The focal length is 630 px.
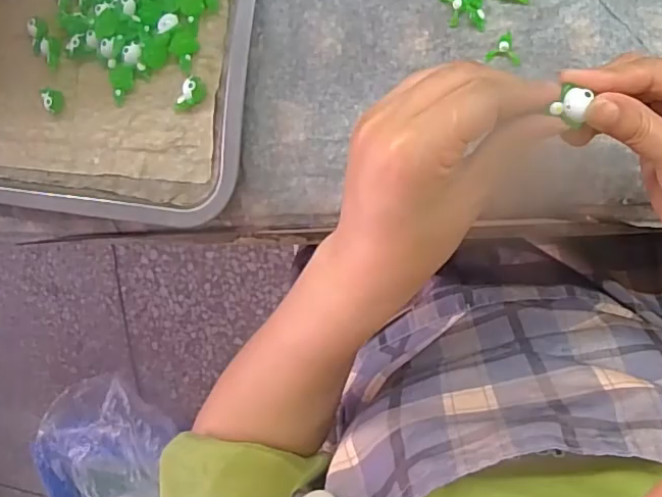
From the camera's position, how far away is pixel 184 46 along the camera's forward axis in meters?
0.370

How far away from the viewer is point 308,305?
0.999 ft

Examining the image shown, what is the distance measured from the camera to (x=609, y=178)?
0.341 meters

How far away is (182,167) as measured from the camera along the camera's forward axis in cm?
39.2

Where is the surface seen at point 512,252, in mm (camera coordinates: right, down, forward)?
(145, 4, 492)

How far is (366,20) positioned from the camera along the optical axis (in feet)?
1.171

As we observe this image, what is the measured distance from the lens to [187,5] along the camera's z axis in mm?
367

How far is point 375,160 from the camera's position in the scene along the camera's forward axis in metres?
0.243

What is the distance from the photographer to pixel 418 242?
10.26 inches

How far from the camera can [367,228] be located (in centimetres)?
26.4
